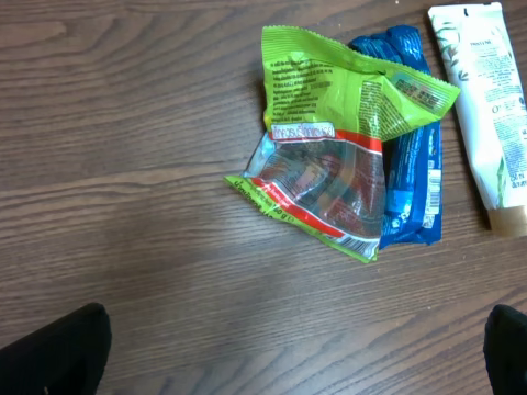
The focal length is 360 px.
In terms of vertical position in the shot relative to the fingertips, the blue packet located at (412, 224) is further up.
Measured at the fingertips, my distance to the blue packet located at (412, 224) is 21.6 cm.
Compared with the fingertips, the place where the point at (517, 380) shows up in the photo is lower.
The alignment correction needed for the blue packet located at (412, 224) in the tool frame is 9.7 cm to the right and 7.3 cm down.
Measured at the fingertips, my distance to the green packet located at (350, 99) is 18.7 cm.
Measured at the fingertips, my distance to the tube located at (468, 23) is 33.2 cm.
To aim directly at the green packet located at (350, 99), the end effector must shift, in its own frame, up.
